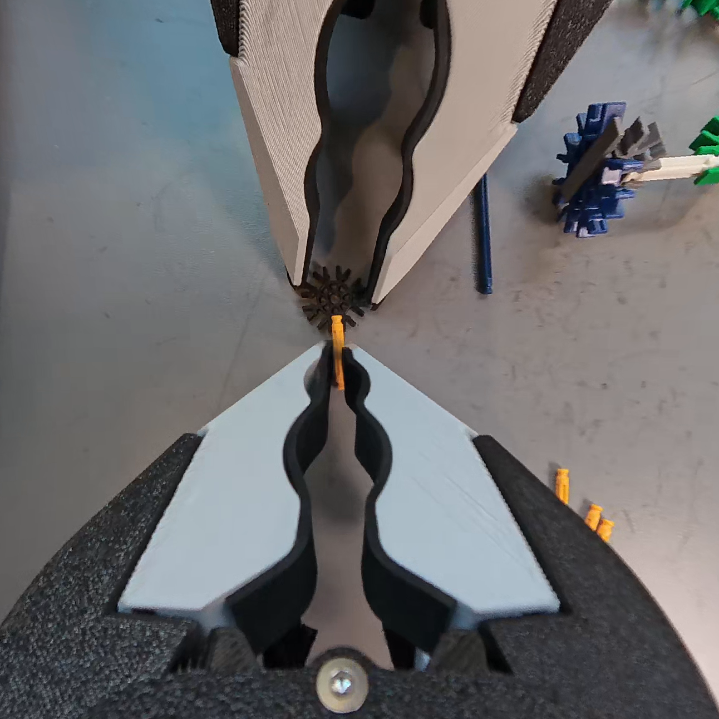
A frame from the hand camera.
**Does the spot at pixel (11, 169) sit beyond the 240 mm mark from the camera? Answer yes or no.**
No.

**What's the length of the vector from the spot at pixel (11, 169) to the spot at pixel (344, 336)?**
Approx. 131 mm.

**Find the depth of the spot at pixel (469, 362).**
Approx. 161 mm.

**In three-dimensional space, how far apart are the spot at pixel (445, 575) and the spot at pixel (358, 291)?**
Approx. 111 mm.

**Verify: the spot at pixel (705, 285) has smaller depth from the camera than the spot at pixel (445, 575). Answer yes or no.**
No.

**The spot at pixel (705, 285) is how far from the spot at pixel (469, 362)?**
Approx. 90 mm.

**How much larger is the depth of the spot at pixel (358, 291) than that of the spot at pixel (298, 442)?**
Approx. 64 mm.

